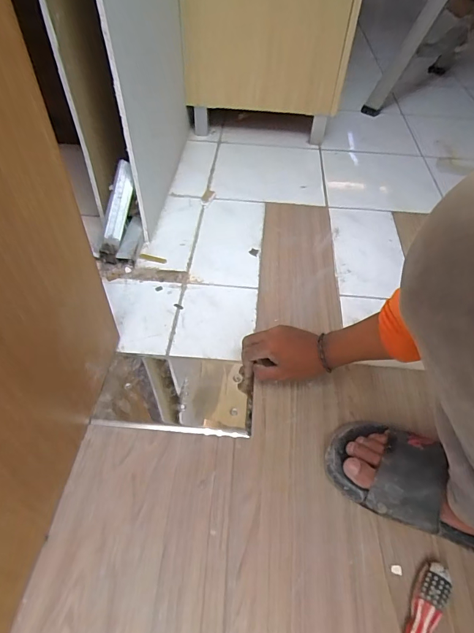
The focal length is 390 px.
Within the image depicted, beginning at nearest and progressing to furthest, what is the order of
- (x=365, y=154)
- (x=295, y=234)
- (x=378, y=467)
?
(x=378, y=467) → (x=295, y=234) → (x=365, y=154)

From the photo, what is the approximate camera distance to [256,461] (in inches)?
21.16

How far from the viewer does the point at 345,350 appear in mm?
525

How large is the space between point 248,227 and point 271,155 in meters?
0.341

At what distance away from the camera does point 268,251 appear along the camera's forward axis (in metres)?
0.822

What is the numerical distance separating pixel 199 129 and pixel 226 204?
1.221 ft

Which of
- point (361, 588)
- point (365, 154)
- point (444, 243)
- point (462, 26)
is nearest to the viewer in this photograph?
point (444, 243)

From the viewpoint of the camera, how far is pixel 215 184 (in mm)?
971

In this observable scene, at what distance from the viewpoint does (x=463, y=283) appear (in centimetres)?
19.4

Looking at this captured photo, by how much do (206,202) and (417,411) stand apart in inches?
25.09

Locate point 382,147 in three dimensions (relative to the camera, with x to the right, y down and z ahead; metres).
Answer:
(0.425, -0.493, 1.131)

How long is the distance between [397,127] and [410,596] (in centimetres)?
128.2

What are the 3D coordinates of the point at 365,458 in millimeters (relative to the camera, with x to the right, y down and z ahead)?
(168, 185, 505)

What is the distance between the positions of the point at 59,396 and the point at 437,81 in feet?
5.401

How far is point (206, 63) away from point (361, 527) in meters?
1.123

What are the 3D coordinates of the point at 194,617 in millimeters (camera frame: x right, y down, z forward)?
(-47, 331, 425)

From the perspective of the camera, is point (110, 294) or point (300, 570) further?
point (110, 294)

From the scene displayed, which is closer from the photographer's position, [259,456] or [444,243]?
[444,243]

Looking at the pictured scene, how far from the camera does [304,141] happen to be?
1135 mm

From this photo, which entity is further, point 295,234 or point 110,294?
point 295,234

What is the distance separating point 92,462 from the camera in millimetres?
530

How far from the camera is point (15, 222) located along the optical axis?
0.348 metres

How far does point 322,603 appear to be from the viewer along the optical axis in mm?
435
